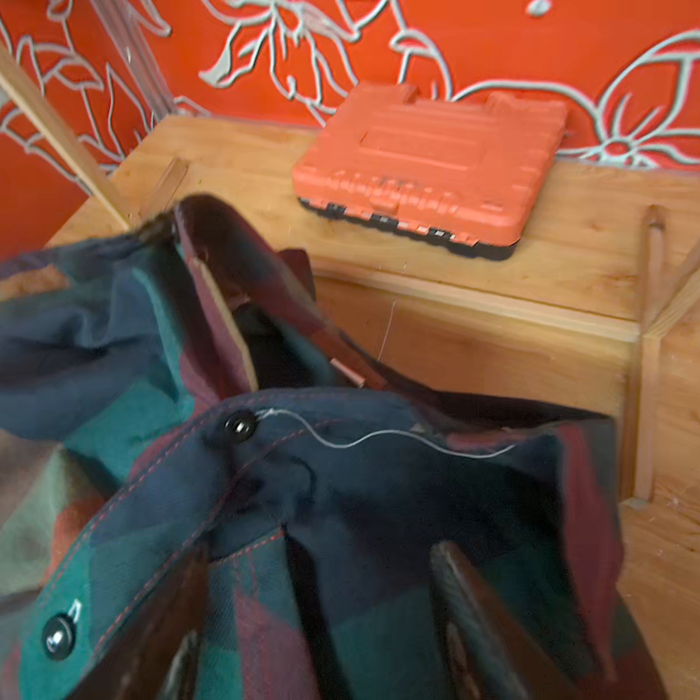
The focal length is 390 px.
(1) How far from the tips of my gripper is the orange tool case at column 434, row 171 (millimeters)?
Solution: 407 millimeters
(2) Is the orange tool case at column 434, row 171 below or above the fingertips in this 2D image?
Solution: above
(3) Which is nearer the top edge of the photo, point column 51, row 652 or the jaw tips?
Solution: the jaw tips
